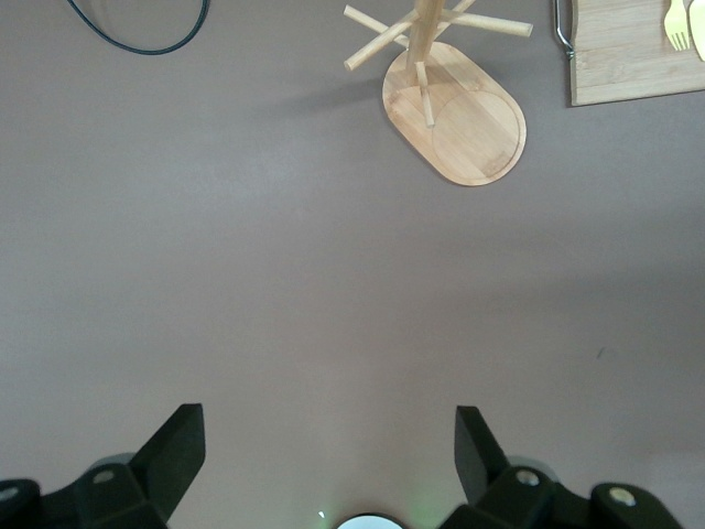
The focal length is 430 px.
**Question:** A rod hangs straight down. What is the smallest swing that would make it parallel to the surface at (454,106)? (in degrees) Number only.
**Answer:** 89

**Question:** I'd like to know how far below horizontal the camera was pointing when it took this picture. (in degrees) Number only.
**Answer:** 80

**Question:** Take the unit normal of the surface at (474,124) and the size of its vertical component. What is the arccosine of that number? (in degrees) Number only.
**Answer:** 0

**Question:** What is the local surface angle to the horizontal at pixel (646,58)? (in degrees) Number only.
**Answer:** 1

